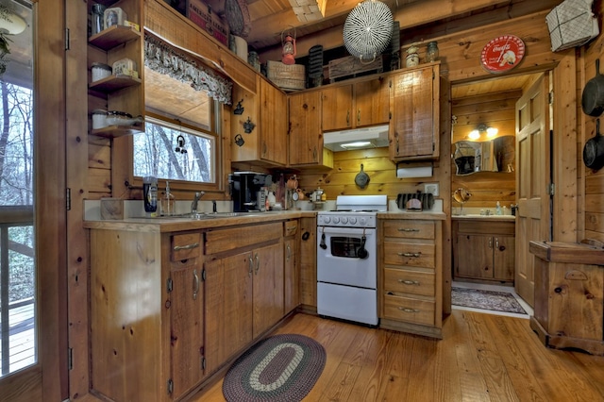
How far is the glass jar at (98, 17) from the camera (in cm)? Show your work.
Opposite edges: (99, 3), (95, 34)
Physical size ≈ 17.4 cm
Size in the image = sqrt((99 - 95)^2 + (34 - 3)^2) = 31 px
Focal length ≈ 270 px
Depth = focal length * physical size / size in the image = 270 * 17.4 / 31 = 151.5 cm
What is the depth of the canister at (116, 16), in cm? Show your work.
Opposite edges: (103, 18), (126, 18)
Physical size ≈ 12.6 cm
Size in the image = 126 - 103 = 23 px
Depth = focal length * physical size / size in the image = 270 * 12.6 / 23 = 147.9 cm
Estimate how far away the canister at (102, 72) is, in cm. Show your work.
Opposite edges: (90, 72), (112, 72)
Physical size ≈ 11.8 cm
Size in the image = 112 - 90 = 22 px
Depth = focal length * physical size / size in the image = 270 * 11.8 / 22 = 144.8 cm
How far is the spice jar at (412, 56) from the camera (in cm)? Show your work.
Opposite edges: (412, 45), (412, 66)
Physical size ≈ 19.5 cm
Size in the image = 66 - 45 = 21 px
Depth = focal length * physical size / size in the image = 270 * 19.5 / 21 = 250.7 cm
